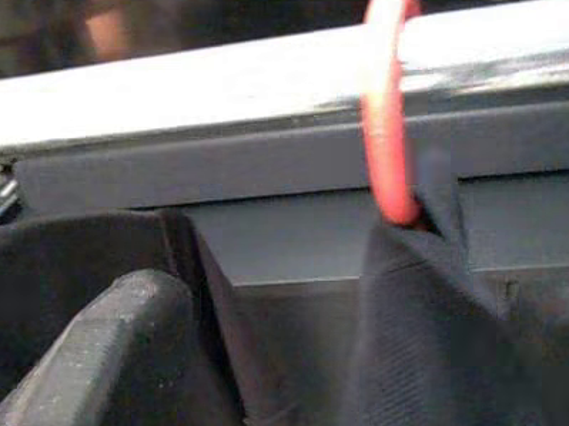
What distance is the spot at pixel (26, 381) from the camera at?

about 6.8 centimeters

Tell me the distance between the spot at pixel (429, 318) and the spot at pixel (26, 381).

about 7.2 centimeters

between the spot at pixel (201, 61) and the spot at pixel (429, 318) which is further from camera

the spot at pixel (201, 61)

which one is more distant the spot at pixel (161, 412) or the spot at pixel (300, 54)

the spot at pixel (300, 54)

